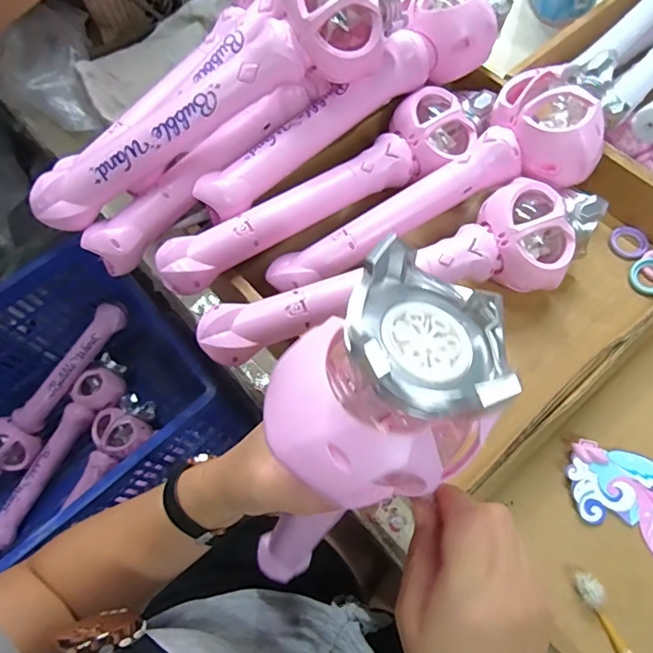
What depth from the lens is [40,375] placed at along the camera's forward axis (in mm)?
890

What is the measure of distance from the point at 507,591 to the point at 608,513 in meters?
0.23

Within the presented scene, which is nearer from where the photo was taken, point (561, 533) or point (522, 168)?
point (561, 533)

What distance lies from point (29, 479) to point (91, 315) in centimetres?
29.4

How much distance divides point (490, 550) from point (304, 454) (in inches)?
4.23

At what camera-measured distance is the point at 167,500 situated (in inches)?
12.54

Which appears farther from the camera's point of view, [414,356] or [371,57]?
[371,57]

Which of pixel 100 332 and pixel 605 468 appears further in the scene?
pixel 100 332

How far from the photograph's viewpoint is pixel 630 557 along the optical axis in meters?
0.37

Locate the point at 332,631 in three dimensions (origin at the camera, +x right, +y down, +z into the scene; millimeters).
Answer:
(6, 268, 405)

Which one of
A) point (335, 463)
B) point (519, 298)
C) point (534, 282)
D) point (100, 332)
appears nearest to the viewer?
point (335, 463)

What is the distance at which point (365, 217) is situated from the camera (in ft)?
1.55

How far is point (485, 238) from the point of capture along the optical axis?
1.394ft

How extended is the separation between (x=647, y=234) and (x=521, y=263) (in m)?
0.17

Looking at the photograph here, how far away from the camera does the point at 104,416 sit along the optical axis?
0.83 m

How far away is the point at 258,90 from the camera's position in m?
0.45

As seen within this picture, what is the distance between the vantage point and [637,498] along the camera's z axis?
0.38 metres

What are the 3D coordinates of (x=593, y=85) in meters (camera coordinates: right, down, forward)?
(0.246, -0.219, 0.445)

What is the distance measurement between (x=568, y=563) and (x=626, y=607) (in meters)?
0.05

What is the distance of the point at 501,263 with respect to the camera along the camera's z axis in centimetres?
43.9

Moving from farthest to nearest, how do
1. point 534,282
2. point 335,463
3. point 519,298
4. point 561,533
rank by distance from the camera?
1. point 519,298
2. point 534,282
3. point 561,533
4. point 335,463

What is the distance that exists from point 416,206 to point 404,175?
4.2 centimetres

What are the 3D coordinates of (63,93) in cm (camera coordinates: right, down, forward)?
(-26.2, -23.2, 52.7)
